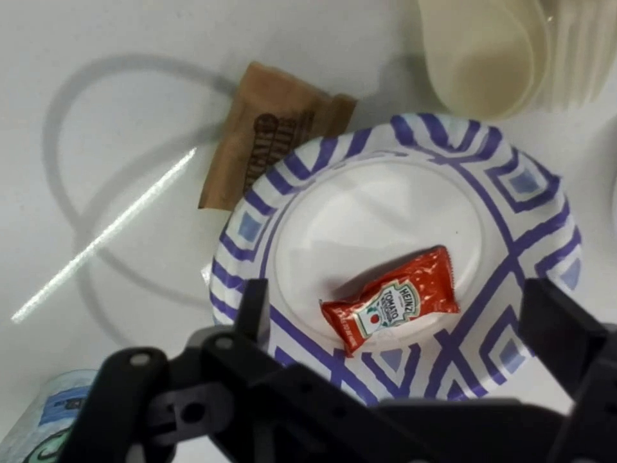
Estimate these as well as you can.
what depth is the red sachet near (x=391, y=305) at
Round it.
10 in
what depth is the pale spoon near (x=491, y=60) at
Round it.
7 in
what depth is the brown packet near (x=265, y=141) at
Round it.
7 in
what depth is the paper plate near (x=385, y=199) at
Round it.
9 in
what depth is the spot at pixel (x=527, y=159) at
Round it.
7 in
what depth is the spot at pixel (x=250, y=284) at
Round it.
6 in
